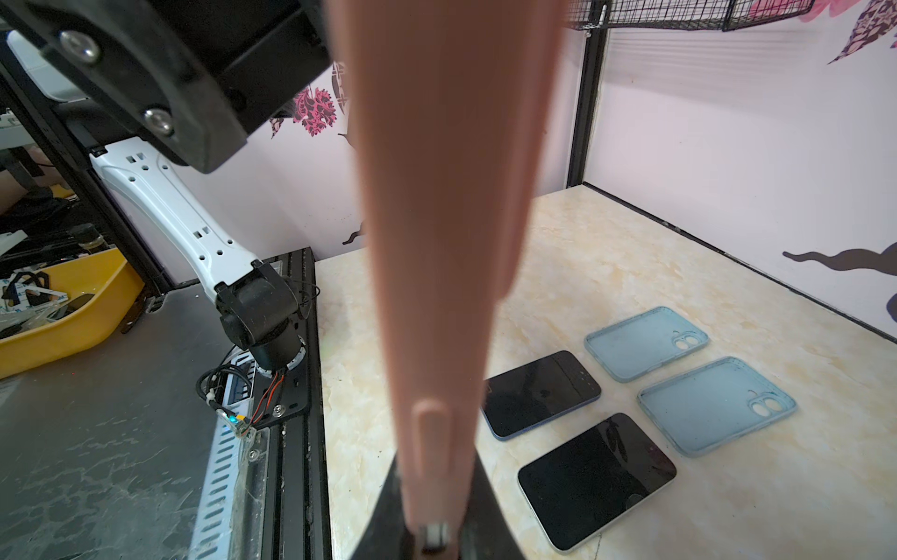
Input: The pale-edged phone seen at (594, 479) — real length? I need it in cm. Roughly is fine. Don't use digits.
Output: fourteen centimetres
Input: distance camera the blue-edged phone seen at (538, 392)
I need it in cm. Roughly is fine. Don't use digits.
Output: thirty-nine centimetres
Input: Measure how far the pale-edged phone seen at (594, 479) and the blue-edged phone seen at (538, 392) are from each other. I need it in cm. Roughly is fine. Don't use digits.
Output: ten centimetres
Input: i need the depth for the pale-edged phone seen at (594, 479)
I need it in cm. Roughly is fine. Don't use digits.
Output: thirty-one centimetres
